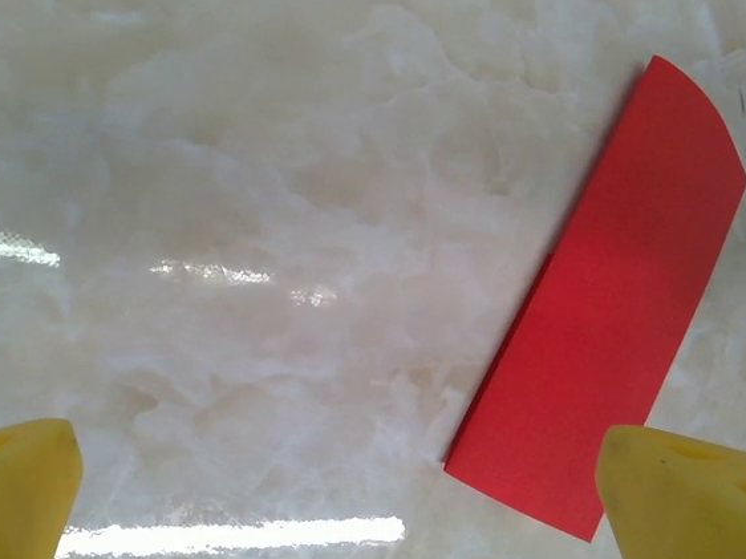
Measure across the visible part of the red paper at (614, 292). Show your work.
Physical span ~ 20.3 cm
Edge pixels: (514, 508), (706, 97)
Span in pixels = sqrt((706 - 514)**2 + (508 - 97)**2) = 454 px
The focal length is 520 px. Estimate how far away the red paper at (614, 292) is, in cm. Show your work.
Depth = focal length * physical span / span in pixels = 520 * 20.3 / 454 = 23.3 cm
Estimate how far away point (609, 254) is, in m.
0.22
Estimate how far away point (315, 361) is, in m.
0.17
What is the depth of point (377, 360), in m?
0.18
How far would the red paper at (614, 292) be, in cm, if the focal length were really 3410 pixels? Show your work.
Depth = focal length * physical span / span in pixels = 3410 * 20.3 / 454 = 152.5 cm
